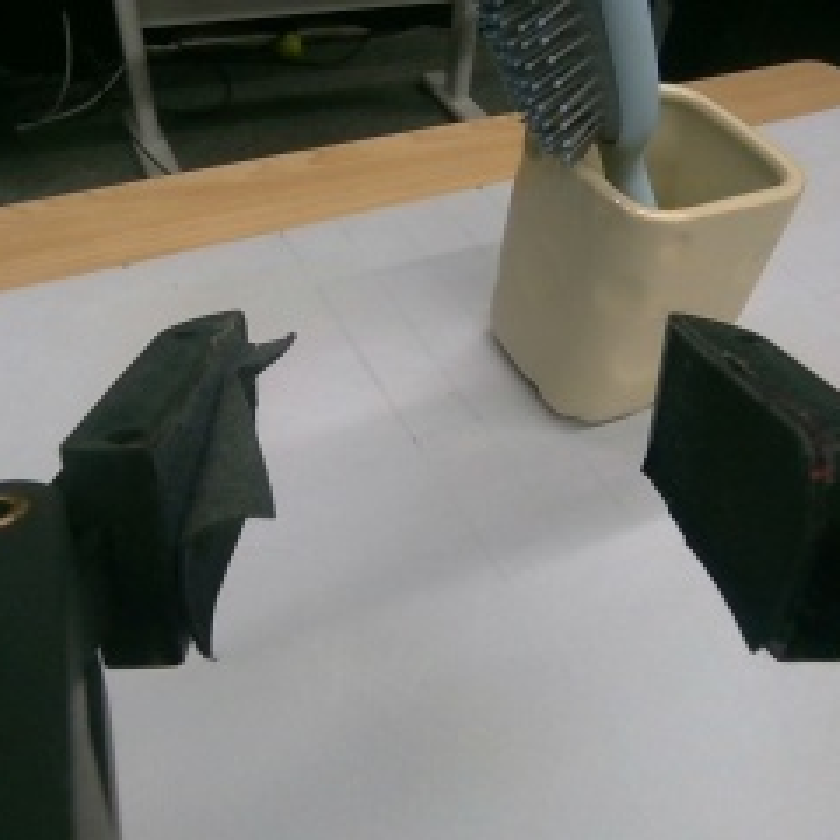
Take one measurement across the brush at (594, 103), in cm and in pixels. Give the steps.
Actual size ≈ 4.4 cm
Opposite edges: (516, 103), (656, 103)
Apparent size = 656 - 516 = 140 px
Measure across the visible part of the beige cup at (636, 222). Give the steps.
Actual size ≈ 13.0 cm
Opposite edges: (543, 395), (703, 99)
Apparent size = √((703 - 543)² + (395 - 99)²) = 336 px
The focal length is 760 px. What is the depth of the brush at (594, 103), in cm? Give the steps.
Depth = focal length · actual size / apparent size = 760 · 4.4 / 140 = 23.9 cm
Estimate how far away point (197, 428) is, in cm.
9.2
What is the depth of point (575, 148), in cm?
24.9
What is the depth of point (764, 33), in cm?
102.5
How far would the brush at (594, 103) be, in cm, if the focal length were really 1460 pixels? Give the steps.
Depth = focal length · actual size / apparent size = 1460 · 4.4 / 140 = 45.9 cm
